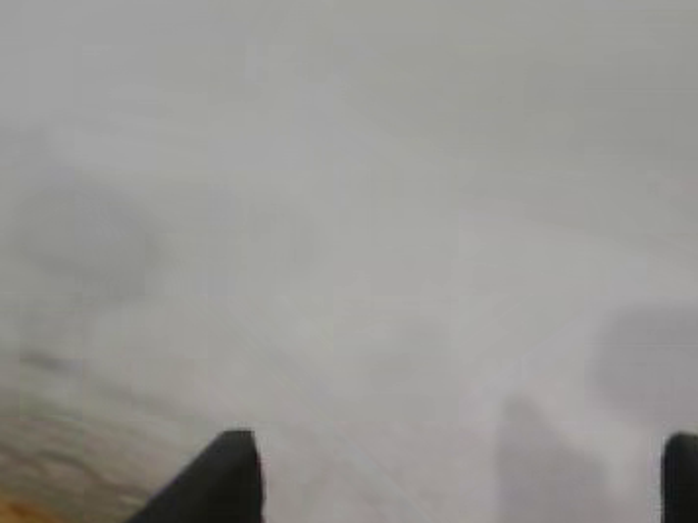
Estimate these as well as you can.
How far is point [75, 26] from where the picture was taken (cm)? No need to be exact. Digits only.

34

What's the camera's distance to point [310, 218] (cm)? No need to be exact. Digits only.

29

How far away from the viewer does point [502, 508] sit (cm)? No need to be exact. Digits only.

24

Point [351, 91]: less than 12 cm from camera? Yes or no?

no

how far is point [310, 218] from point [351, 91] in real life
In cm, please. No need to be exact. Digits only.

4

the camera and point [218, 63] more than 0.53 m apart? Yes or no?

no

